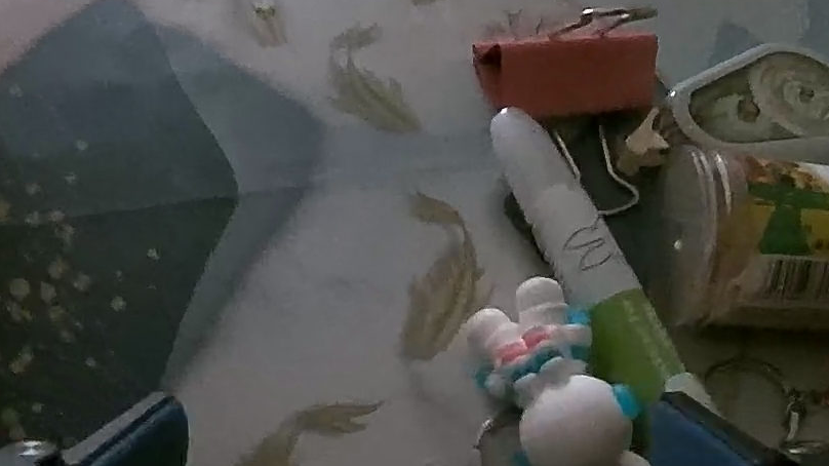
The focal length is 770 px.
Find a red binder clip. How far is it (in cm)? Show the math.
Pixel: (582, 69)
Endpoints: (477, 75), (656, 54)
Size in the image = √((656 - 477)² + (75 - 54)²) = 180 px
Real size ≈ 5.6 cm
Distance from the camera = focal length · real size / size in the image = 770 · 5.6 / 180 = 24.0 cm
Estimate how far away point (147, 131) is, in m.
0.223
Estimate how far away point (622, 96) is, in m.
0.226
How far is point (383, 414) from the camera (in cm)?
17.7
